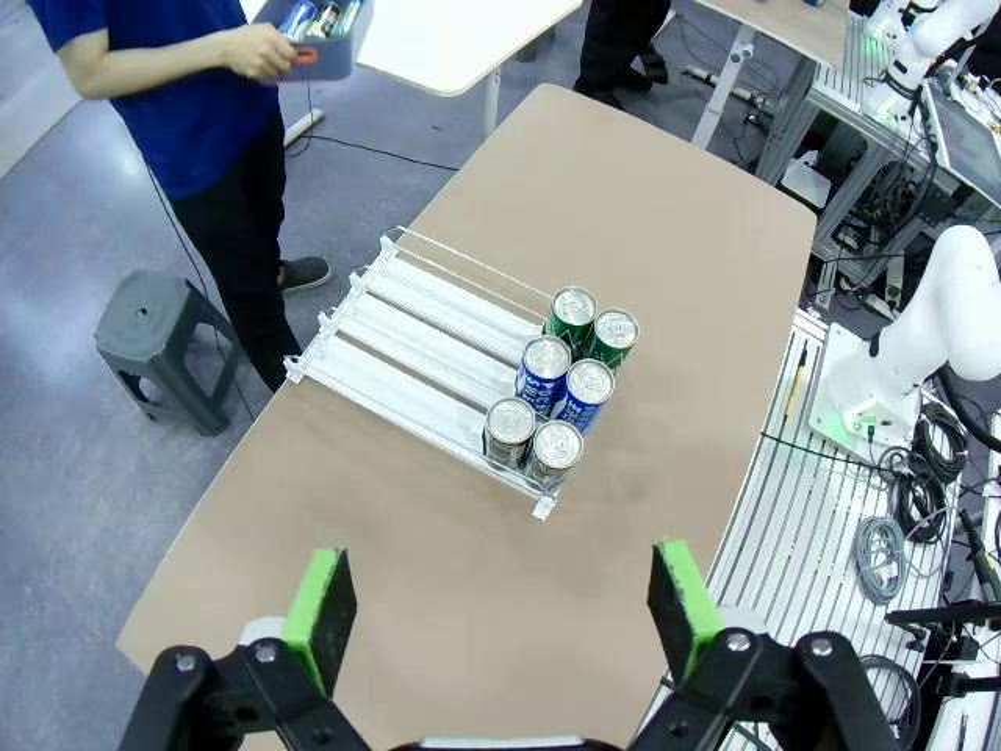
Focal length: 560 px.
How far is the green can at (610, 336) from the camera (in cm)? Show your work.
Actual span ≈ 4.7 cm
Edges: (593, 328), (631, 347)
Span in pixels = √((631 − 593)² + (347 − 328)²) = 42 px
Depth = focal length × actual span ÷ span in pixels = 560 × 4.7 ÷ 42 = 62.7 cm
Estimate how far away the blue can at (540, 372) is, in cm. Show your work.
Actual span ≈ 4.4 cm
Edges: (521, 365), (560, 381)
Span in pixels = √((560 − 521)² + (381 − 365)²) = 42 px
Depth = focal length × actual span ÷ span in pixels = 560 × 4.4 ÷ 42 = 58.7 cm
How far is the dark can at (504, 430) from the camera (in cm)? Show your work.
Actual span ≈ 4.8 cm
Edges: (486, 424), (531, 439)
Span in pixels = √((531 − 486)² + (439 − 424)²) = 47 px
Depth = focal length × actual span ÷ span in pixels = 560 × 4.8 ÷ 47 = 57.2 cm
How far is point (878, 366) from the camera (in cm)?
79.4
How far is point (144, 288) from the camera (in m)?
1.27
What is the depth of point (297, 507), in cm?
64.4
